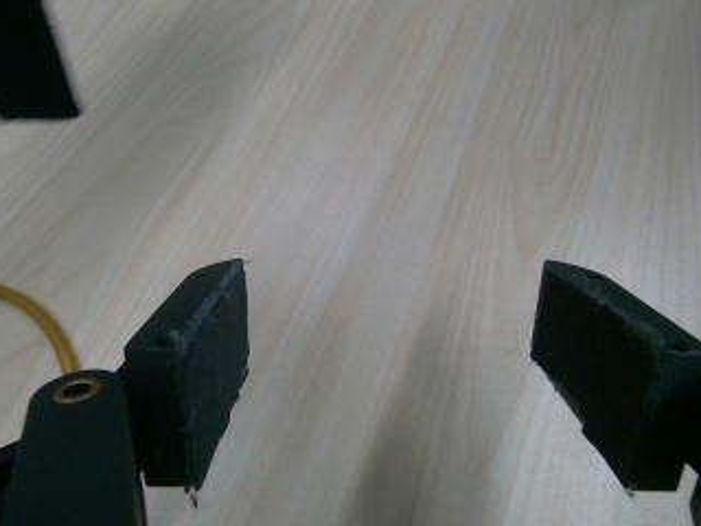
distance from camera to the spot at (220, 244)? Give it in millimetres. 200
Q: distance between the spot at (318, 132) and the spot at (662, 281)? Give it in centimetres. 16.0
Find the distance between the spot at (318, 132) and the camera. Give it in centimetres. 23.1
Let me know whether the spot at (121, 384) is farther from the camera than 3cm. yes
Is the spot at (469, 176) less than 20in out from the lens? yes
